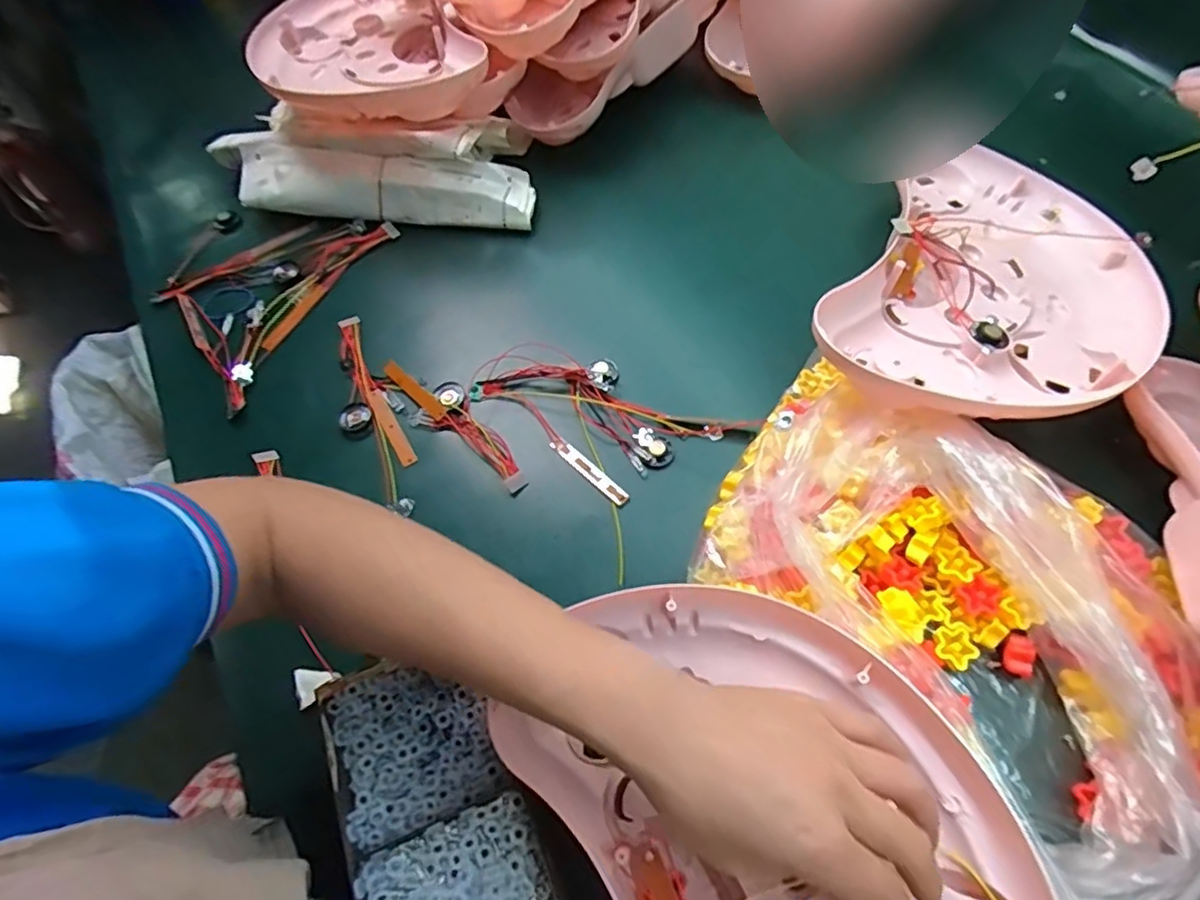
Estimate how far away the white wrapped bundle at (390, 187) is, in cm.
63.7
